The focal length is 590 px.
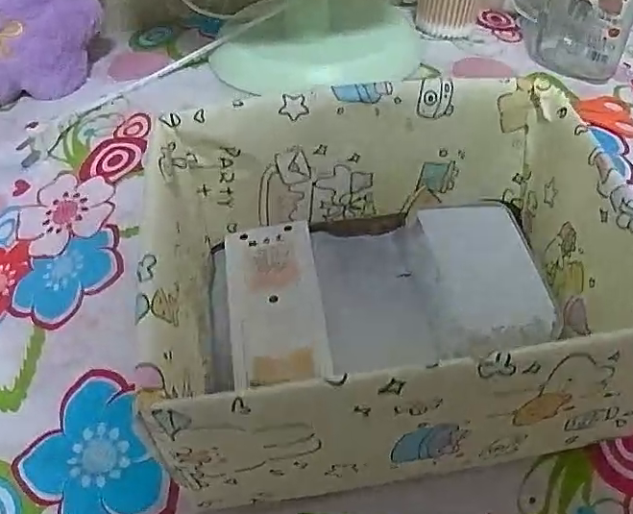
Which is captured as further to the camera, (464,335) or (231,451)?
(464,335)

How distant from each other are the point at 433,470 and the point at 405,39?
1.194 ft

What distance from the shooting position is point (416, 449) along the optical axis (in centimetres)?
20.5

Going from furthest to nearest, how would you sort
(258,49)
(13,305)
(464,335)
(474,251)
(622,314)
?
(258,49) > (13,305) > (474,251) > (464,335) > (622,314)

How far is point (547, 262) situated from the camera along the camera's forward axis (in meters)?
0.284

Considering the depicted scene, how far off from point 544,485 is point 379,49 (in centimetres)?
34.7

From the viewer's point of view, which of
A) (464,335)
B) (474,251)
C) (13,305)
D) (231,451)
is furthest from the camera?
(13,305)

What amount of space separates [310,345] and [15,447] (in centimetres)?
15.9

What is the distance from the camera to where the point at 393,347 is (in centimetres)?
28.1

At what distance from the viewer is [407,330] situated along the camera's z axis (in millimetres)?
287

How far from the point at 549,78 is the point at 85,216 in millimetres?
381

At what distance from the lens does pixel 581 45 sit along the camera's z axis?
1.443ft

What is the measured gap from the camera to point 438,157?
29.4 centimetres

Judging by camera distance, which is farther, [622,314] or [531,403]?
[622,314]

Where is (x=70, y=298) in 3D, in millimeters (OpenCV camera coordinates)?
(-140, 17, 318)

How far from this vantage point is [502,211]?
0.299 meters

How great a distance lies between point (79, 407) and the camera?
27.2 cm

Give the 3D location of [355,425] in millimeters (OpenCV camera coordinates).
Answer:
(12, 53, 181)

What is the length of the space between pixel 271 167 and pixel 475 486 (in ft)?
0.575

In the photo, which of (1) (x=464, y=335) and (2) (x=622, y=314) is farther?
(1) (x=464, y=335)

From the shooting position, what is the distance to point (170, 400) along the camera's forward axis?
0.540ft

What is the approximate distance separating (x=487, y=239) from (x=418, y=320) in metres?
0.053

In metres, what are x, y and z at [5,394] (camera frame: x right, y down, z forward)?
(-0.168, 0.063, 0.279)
